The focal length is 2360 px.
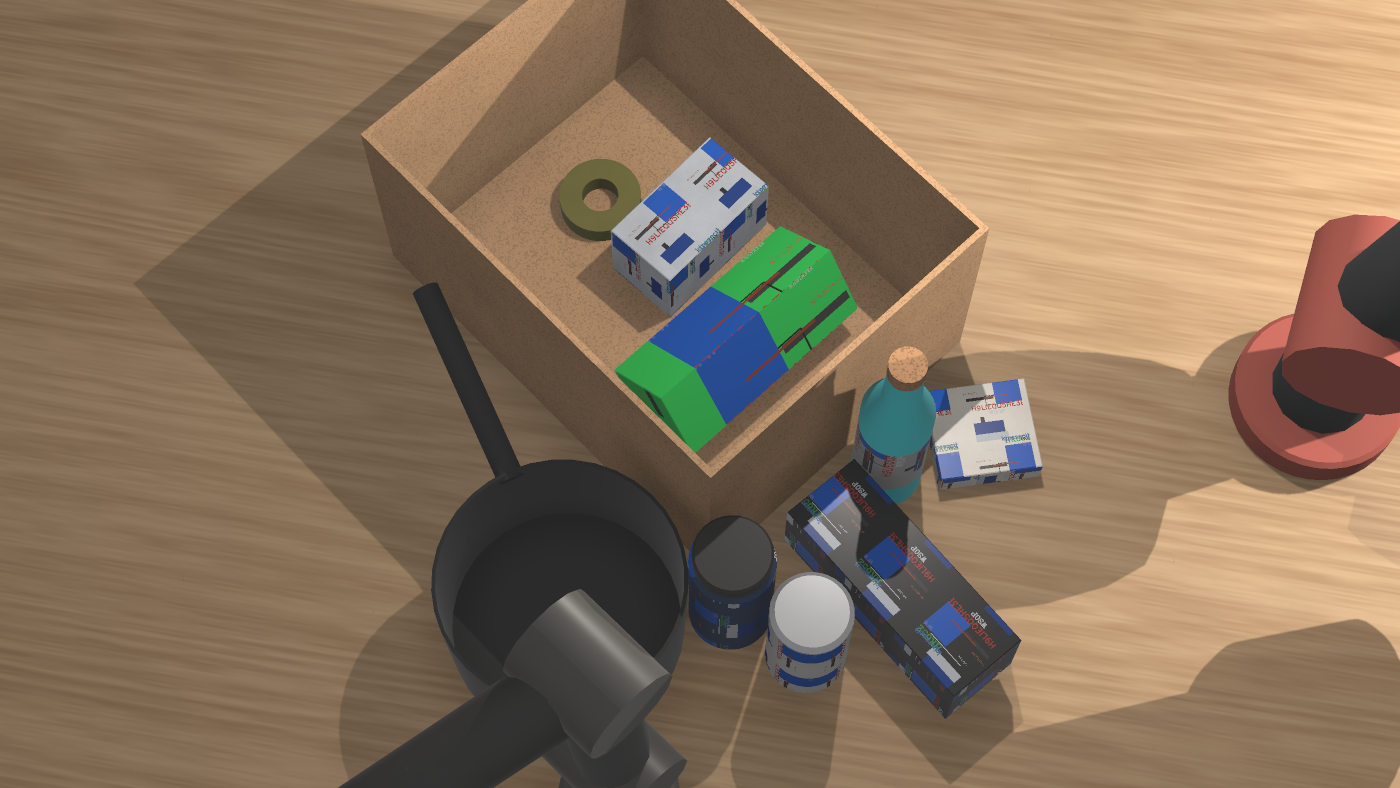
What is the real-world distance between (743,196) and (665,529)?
1.015 ft

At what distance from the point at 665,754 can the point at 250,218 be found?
0.67 meters

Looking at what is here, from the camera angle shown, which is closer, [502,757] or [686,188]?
[502,757]

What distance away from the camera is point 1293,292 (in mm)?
2053

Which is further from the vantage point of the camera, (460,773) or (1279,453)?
(1279,453)

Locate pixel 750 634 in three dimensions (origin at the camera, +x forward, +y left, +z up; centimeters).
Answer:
(189.7, -4.1, -19.4)

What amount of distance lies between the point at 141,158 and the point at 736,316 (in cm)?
56.9

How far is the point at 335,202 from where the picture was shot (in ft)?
6.84

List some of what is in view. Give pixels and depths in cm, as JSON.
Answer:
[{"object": "box", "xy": [901, 588], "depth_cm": 187.7}]

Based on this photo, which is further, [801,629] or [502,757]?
[801,629]

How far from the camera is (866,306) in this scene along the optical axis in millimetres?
2044

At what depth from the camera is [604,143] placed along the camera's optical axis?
6.904 ft

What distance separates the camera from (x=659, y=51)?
6.887 ft

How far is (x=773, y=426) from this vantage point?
1.78m

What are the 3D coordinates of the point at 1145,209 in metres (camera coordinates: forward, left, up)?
(2.084, -0.394, 0.163)

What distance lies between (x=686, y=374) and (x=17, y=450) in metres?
0.57

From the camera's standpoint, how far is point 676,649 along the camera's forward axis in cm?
187.3

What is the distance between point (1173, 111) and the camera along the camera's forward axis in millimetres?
2122
